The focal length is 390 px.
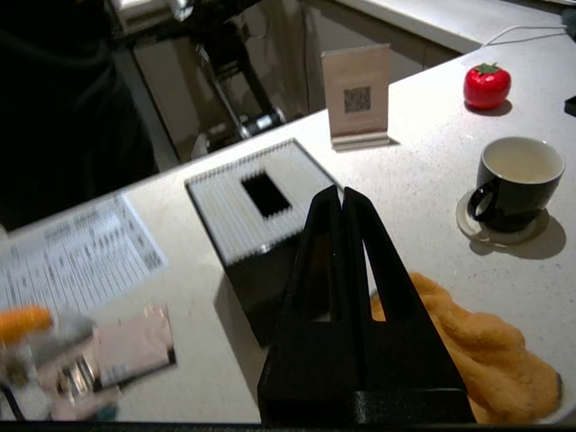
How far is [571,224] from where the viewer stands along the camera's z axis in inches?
18.88

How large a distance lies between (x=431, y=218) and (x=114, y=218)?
478 mm

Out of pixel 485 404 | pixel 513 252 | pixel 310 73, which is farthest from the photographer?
pixel 310 73

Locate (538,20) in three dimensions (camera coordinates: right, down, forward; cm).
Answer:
(58.1, -45.4, 88.0)

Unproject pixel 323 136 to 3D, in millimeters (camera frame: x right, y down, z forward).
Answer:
(63, -140, 692)

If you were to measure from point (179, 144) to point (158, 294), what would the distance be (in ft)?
5.258

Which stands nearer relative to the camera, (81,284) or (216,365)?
(216,365)

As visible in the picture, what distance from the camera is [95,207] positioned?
656mm

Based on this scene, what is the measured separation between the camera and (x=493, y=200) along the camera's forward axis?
1.502 ft

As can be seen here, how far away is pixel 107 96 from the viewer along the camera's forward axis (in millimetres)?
777

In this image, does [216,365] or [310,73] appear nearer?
[216,365]

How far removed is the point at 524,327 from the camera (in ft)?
1.313

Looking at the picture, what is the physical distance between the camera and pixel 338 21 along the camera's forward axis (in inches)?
53.81

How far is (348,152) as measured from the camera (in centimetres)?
65.2

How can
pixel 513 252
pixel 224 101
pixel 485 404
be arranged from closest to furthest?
pixel 485 404 < pixel 513 252 < pixel 224 101

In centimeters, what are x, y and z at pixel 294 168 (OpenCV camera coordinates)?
(0.7, -4.8, 40.3)

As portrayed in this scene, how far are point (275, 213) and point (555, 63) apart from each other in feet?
2.378

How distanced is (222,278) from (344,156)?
0.936ft

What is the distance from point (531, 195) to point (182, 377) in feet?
1.424

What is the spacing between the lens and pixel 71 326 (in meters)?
0.471

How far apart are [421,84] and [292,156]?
47.3 centimetres

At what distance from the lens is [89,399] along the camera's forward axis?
40.6 cm

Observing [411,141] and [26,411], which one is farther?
[411,141]
